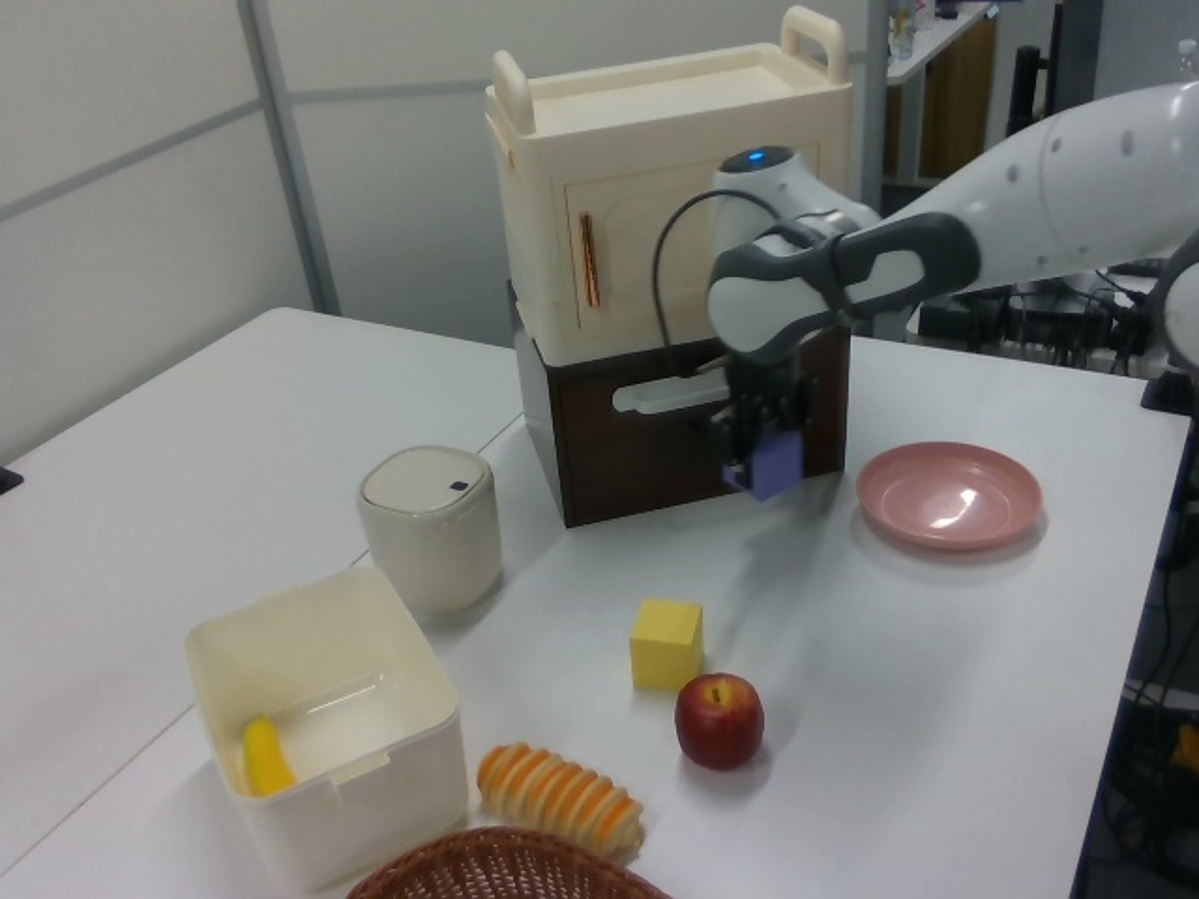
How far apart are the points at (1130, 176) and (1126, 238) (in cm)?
4.4
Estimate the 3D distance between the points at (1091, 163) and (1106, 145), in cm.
1.4
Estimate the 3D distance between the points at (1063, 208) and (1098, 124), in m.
0.06
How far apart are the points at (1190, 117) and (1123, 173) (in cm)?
4.7
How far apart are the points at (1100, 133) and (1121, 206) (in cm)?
4.8
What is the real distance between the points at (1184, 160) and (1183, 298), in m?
0.10
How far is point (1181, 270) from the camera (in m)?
0.65
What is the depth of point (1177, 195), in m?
0.69
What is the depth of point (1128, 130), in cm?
70.4
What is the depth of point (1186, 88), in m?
0.69
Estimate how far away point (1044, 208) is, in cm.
75.3
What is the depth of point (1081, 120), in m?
0.74
